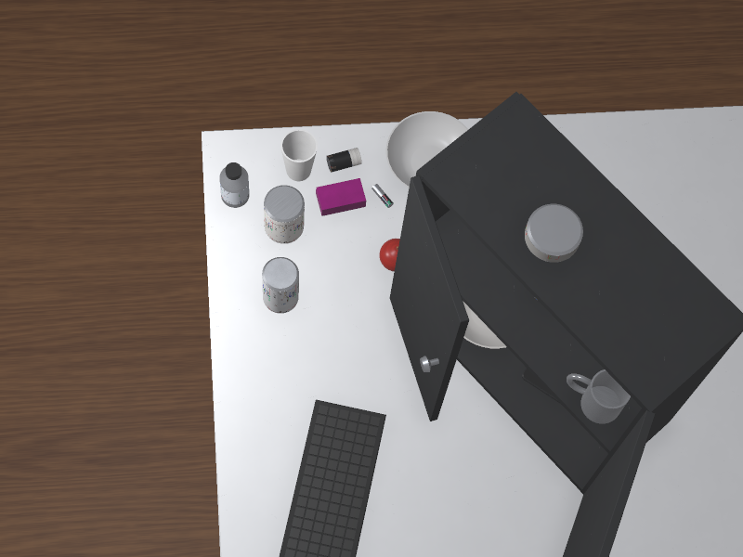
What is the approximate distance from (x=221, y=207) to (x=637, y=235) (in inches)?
35.18

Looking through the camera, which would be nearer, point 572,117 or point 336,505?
point 336,505

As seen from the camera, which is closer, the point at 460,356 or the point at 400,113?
the point at 460,356

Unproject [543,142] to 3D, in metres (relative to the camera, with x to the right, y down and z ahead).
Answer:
(0.269, -0.212, 2.489)

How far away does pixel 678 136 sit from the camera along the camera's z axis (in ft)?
10.20

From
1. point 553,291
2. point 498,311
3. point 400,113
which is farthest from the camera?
point 400,113

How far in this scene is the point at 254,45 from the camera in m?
4.10

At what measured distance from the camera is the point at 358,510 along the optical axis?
2.79 metres

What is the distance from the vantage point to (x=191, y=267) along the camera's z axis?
12.708 feet

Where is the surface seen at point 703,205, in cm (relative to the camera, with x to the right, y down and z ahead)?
(63.6, -14.0, 305.7)

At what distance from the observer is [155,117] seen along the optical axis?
4014 mm

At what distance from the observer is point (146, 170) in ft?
12.99

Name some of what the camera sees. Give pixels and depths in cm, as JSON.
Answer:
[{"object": "can", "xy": [283, 213], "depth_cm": 288.7}, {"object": "cup", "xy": [298, 153], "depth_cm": 302.6}]

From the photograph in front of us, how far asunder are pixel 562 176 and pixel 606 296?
0.674 ft

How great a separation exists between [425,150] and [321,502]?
0.72 meters

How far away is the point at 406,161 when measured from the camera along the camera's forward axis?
10.019ft

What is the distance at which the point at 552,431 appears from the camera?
286.5 cm

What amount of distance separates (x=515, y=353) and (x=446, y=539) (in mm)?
385
